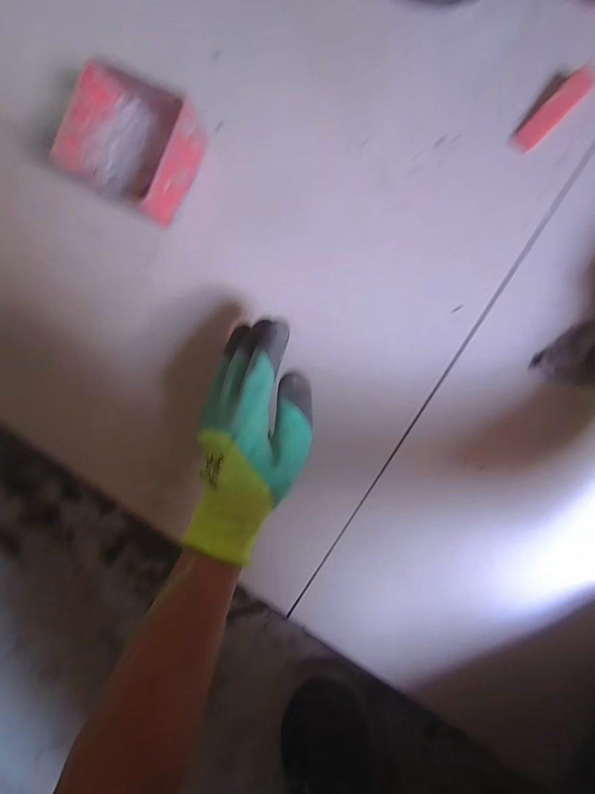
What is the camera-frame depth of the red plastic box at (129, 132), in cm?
36.2
